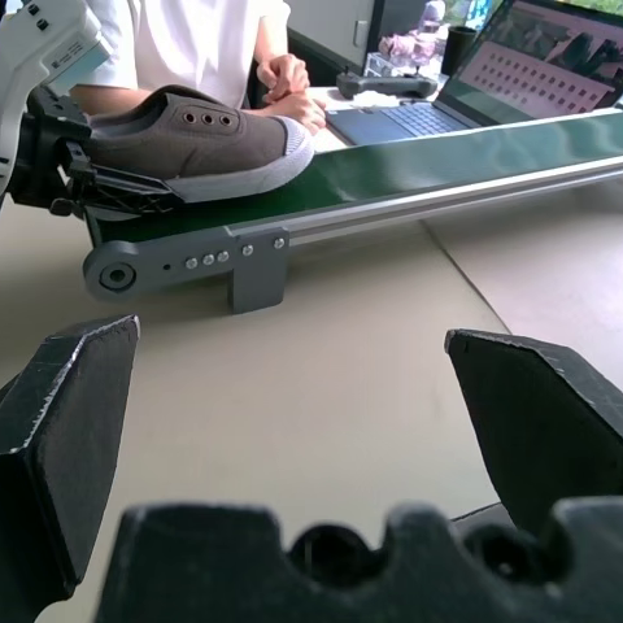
Q1. Pushing the shoe leftward: does that bring it nearer the image centre?
A: no
B: yes
A1. A

Q2. Which side of the frame should the arm head for if it wants to touch the shoe: right or left?
A: right
B: left
A2. B

Q3. For the white T-shirt located at column 195, row 44 to be kept by the crop, which half of the frame should be trimmed off, left or right?
A: left
B: right
A3. B

